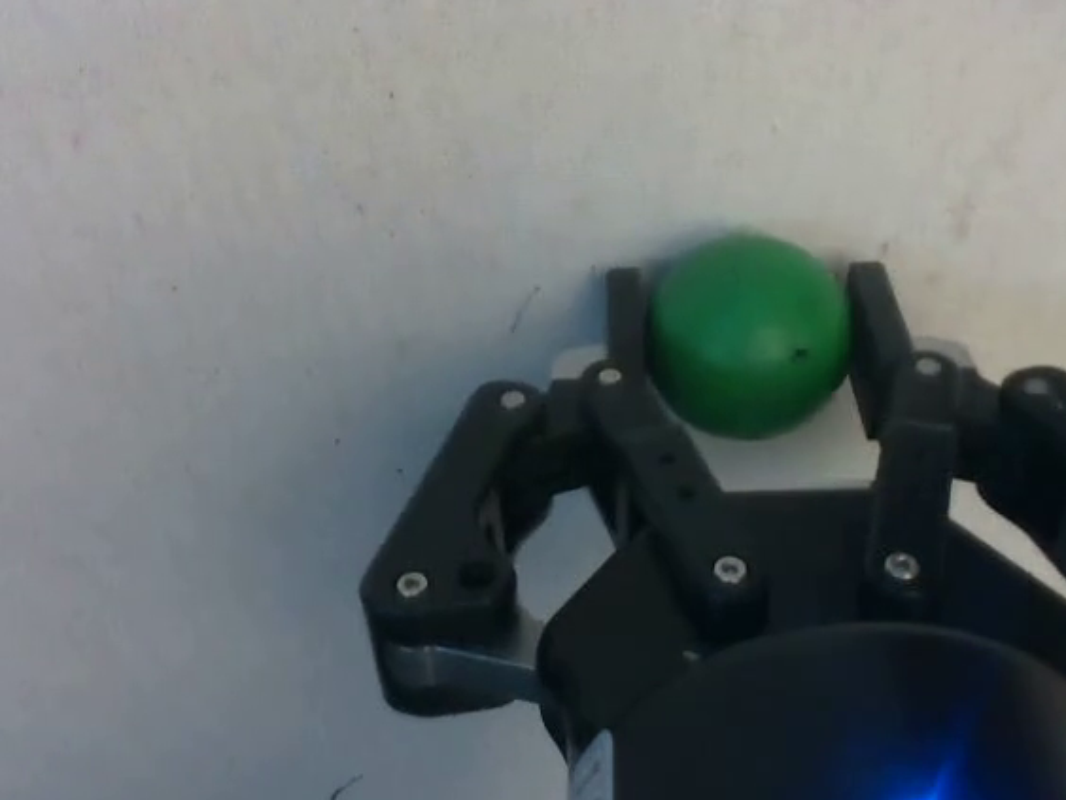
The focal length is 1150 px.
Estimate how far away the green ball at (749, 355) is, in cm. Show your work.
Physical size ~ 4.2 cm
Endpoints: (749, 233), (749, 439)
Size in the image = 439 - 233 = 206 px
Distance from the camera = focal length * physical size / size in the image = 1150 * 4.2 / 206 = 23.4 cm
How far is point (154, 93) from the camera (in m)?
0.224
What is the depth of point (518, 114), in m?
0.231
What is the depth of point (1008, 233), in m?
0.253
